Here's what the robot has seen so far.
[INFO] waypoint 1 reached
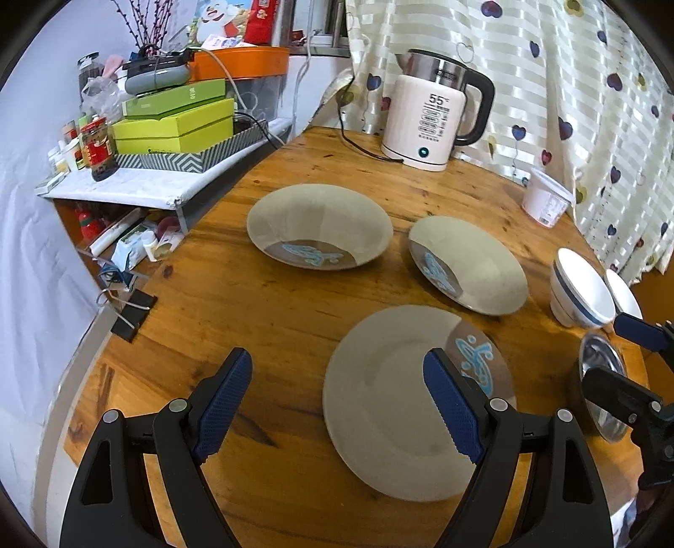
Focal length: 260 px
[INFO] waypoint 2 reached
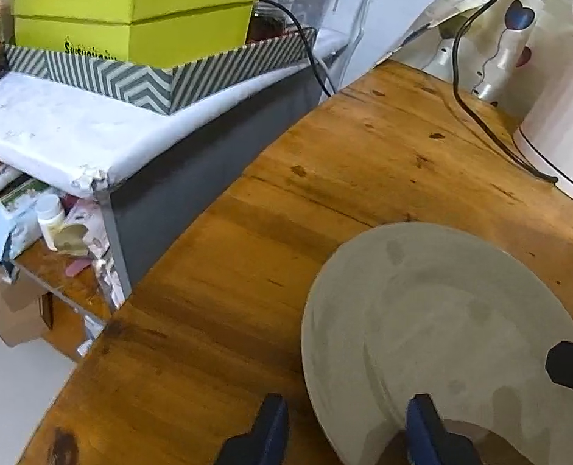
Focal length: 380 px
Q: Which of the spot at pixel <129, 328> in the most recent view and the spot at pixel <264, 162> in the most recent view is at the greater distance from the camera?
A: the spot at pixel <264, 162> in the most recent view
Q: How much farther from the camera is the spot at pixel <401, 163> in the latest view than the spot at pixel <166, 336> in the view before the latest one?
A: 8.2 cm
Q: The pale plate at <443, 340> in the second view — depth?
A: roughly 14.6 cm
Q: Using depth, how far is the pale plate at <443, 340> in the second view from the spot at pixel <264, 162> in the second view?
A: roughly 14.5 cm
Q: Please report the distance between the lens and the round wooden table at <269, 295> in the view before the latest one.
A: roughly 21.4 cm
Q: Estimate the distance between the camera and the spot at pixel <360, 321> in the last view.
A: roughly 14.0 cm
